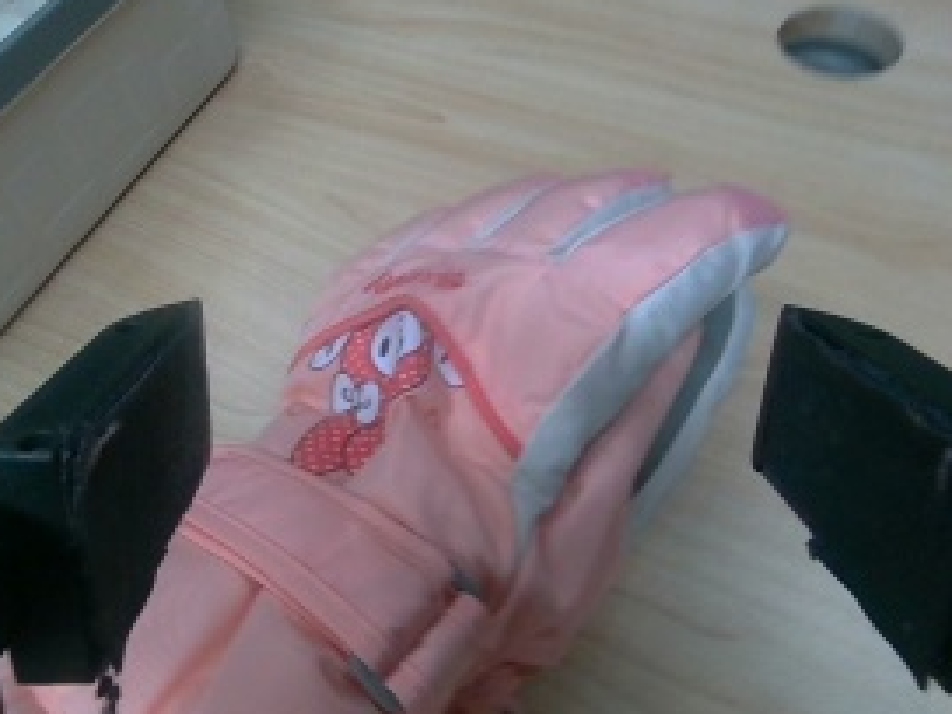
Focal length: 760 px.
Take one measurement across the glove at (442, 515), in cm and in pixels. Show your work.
Actual size ≈ 8.8 cm
Endpoints: (289, 380), (576, 632)
Size in pixels = √((576 - 289)² + (632 - 380)²) = 382 px
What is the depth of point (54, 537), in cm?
7.0
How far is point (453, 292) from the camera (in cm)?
16.7
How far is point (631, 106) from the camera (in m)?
0.319
